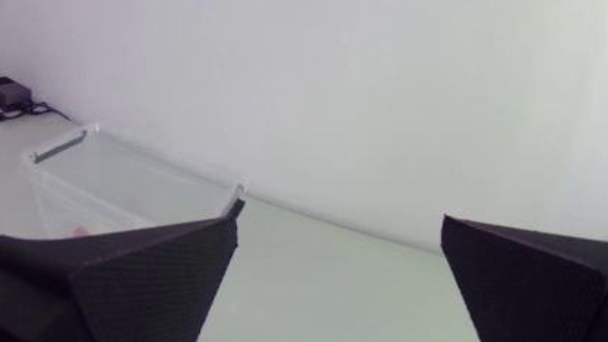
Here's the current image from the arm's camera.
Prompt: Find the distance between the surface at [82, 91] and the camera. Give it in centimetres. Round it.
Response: 79

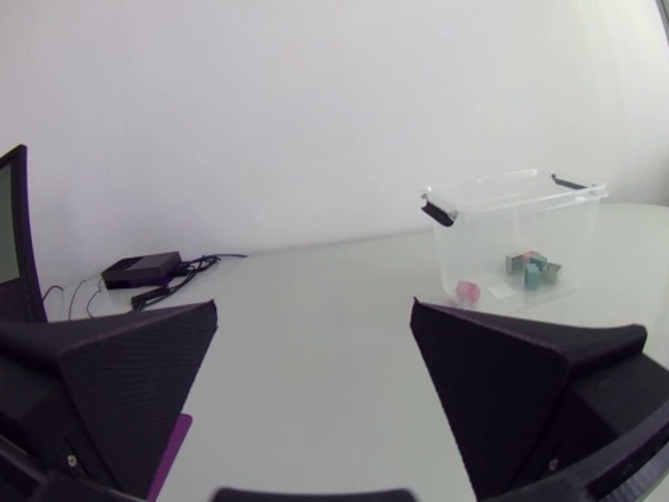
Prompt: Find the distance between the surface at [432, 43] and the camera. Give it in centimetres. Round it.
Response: 64

